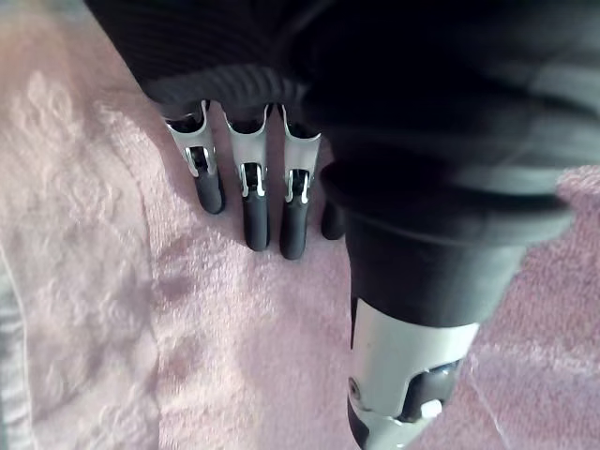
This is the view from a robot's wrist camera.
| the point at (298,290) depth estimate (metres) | 0.140 |
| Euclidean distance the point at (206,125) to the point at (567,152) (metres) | 0.115 |
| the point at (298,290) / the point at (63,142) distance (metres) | 0.130 |
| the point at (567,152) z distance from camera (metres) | 0.047 |
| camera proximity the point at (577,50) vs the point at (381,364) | point at (577,50) |
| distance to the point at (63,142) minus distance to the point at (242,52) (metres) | 0.069 |
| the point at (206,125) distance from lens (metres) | 0.118 |
